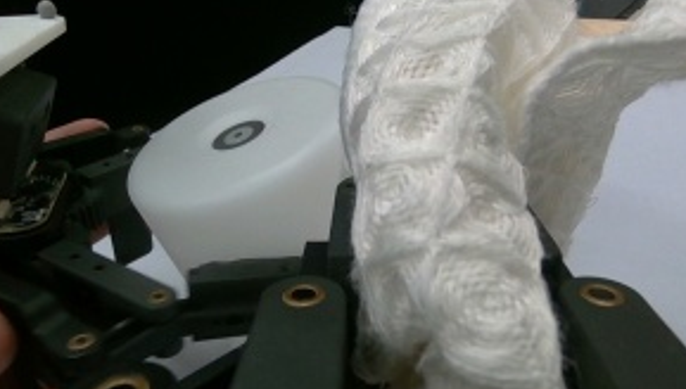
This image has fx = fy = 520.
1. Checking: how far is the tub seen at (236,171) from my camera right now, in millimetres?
157
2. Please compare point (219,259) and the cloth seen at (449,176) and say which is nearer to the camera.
cloth seen at (449,176)
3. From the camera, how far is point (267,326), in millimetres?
69
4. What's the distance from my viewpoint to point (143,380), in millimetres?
63
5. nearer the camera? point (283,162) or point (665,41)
point (665,41)
